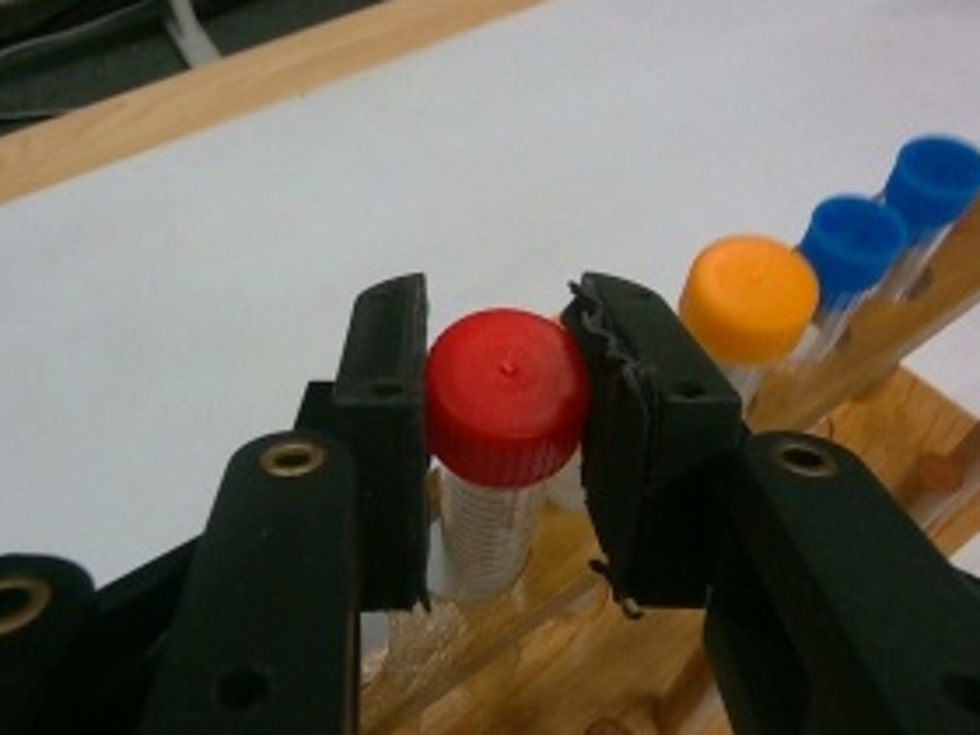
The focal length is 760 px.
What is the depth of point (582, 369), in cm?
8.9
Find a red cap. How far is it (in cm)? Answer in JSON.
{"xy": [505, 372], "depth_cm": 8.8}
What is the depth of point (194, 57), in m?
1.586
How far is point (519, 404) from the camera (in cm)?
8.6
